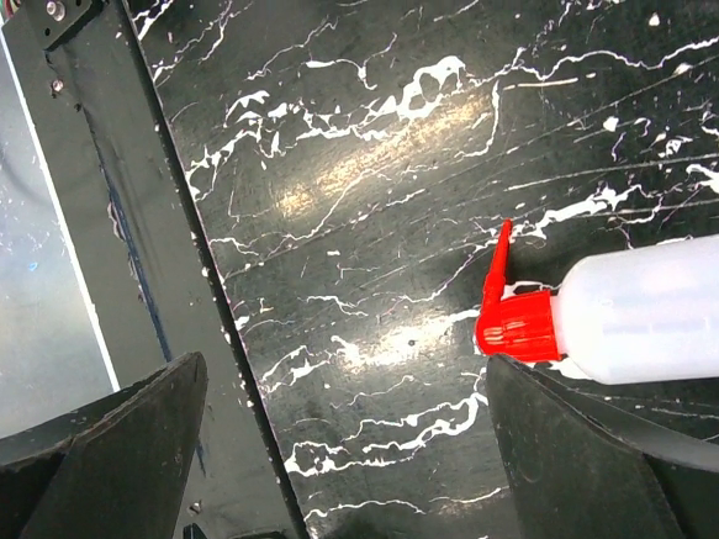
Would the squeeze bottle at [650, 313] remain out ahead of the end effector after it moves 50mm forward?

No.

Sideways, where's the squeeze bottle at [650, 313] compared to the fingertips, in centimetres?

Right 12cm.

